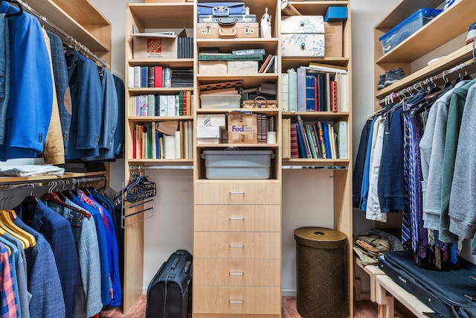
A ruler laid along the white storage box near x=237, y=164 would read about 0.43 meters.
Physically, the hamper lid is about 0.35 meters in length.
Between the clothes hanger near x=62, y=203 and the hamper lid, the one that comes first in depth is the clothes hanger.
